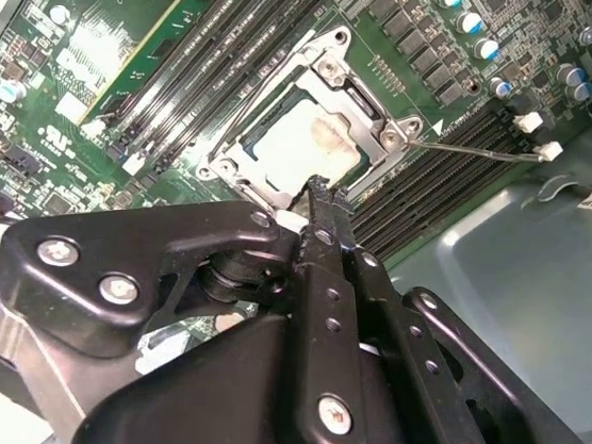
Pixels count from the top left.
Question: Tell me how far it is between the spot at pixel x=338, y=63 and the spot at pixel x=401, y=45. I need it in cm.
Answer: 2.9 centimetres

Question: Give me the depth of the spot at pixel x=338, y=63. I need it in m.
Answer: 0.193 metres

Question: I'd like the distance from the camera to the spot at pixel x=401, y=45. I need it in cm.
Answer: 18.8 centimetres

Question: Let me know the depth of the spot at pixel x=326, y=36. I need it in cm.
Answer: 19.1 centimetres

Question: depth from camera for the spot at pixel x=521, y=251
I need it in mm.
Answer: 203 millimetres

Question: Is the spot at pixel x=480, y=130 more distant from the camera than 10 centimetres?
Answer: Yes

